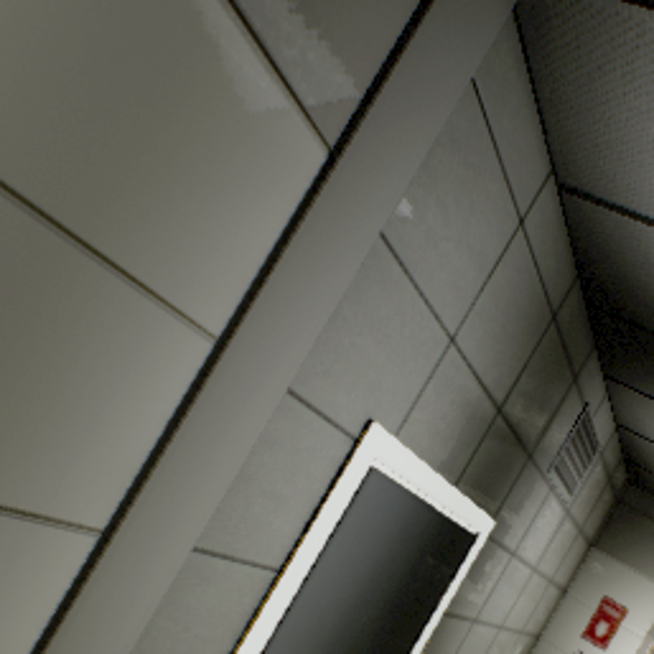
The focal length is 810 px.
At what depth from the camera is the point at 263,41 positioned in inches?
68.4

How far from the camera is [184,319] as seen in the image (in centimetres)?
183

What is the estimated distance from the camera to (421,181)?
7.73ft

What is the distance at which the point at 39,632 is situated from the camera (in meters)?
1.82

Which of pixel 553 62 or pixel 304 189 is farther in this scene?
pixel 553 62

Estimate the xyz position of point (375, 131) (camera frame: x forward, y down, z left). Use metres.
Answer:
(2.05, -0.43, -0.13)

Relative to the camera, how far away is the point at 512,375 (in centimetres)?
353

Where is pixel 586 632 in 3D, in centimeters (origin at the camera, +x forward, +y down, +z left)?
(681, 277, -236)

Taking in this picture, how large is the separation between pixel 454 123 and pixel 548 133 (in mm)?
559

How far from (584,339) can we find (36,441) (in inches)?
124

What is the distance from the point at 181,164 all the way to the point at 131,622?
1085mm

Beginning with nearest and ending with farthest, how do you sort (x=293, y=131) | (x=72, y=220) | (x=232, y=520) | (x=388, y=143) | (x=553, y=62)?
(x=72, y=220) → (x=293, y=131) → (x=388, y=143) → (x=232, y=520) → (x=553, y=62)

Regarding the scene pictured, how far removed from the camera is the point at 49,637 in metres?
1.81

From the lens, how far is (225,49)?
167 cm

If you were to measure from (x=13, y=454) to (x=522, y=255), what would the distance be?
6.74 feet

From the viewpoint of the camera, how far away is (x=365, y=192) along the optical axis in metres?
2.11

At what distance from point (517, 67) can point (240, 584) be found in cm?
172

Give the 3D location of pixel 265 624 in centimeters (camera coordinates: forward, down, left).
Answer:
(257, 97, 20)

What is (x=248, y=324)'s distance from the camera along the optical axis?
1942 mm

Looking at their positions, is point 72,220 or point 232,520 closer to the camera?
point 72,220

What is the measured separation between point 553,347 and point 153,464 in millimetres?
2443

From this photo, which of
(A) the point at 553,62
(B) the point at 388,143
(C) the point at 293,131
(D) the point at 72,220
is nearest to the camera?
(D) the point at 72,220

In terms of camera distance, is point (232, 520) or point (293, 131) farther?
point (232, 520)
